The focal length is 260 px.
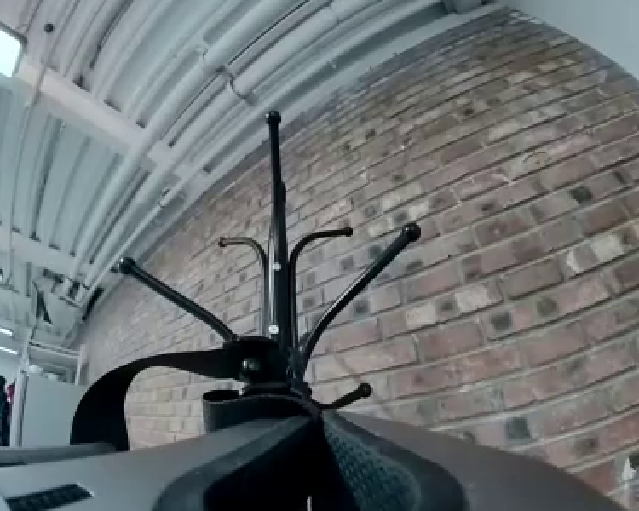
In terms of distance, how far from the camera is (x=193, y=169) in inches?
48.95

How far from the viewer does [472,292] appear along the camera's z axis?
43.0 centimetres

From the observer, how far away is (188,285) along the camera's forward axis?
107.6 cm

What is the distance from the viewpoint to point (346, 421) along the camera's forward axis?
0.296ft

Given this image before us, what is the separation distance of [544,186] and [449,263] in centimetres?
25.9

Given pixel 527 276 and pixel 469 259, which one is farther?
pixel 469 259

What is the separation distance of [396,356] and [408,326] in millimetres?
64

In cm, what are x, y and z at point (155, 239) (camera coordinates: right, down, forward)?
(-118.2, -13.7, 169.4)

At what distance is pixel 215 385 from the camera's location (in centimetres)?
70.9

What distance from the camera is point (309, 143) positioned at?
96.5cm

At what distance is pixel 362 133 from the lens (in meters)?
0.810

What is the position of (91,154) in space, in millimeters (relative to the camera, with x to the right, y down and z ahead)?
(-1562, -741, 1399)

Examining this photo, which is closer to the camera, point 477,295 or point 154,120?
point 477,295

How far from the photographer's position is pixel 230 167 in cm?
132.9

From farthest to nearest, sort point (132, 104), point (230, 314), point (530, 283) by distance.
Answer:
1. point (132, 104)
2. point (230, 314)
3. point (530, 283)

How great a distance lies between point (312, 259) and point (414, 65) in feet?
2.685

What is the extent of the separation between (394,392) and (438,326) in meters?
0.149

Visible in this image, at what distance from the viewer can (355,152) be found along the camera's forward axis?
30.93 inches

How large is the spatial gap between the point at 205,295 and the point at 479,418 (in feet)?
3.094

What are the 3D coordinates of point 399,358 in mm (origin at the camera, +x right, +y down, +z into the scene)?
(153, 194, 453)

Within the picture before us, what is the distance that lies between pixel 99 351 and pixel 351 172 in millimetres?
2443

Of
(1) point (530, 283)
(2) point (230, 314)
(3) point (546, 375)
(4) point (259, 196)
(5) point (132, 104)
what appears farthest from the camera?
(5) point (132, 104)
